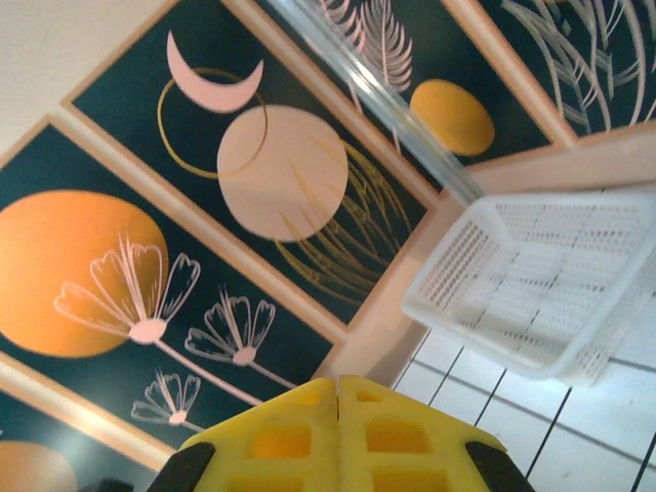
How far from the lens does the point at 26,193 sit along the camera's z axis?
0.596 metres

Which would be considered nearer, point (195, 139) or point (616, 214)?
point (616, 214)

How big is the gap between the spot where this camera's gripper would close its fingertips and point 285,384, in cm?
70.7

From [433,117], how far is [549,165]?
0.233 m

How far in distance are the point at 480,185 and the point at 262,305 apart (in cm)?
53.2

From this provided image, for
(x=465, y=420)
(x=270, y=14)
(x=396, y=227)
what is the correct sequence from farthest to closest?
(x=396, y=227)
(x=270, y=14)
(x=465, y=420)

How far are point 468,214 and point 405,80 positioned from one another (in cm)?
27.8

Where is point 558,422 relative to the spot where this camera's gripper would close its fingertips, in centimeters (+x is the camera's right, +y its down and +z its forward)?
(27.8, 17.5, 39.3)

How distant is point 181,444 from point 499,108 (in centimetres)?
78.7

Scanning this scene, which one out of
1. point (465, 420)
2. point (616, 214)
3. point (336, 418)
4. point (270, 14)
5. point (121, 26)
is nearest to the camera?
point (336, 418)

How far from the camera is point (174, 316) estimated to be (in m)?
0.684

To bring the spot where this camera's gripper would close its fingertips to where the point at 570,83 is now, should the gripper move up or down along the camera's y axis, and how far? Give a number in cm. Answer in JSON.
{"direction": "up", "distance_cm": 26.8}

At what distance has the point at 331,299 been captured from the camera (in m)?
0.797

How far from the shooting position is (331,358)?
2.613 feet

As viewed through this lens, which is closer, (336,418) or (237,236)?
(336,418)

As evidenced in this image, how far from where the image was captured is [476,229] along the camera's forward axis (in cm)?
75.3

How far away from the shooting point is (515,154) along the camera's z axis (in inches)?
29.17

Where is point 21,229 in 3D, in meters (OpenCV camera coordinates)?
(-0.455, -0.031, 0.594)

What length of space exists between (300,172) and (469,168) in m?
0.364

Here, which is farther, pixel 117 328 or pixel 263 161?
pixel 263 161

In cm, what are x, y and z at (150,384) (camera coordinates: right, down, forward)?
(-29.6, 22.4, 67.0)

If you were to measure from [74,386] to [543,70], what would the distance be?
0.848 meters

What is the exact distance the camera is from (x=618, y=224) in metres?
0.539

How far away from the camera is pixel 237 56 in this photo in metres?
0.718

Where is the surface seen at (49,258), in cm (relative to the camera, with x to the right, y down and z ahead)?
(-42.2, 1.3, 60.9)

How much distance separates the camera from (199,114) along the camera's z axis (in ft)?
2.280

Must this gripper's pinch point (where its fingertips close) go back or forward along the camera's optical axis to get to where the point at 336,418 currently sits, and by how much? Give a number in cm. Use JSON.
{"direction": "back", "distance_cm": 2.2}
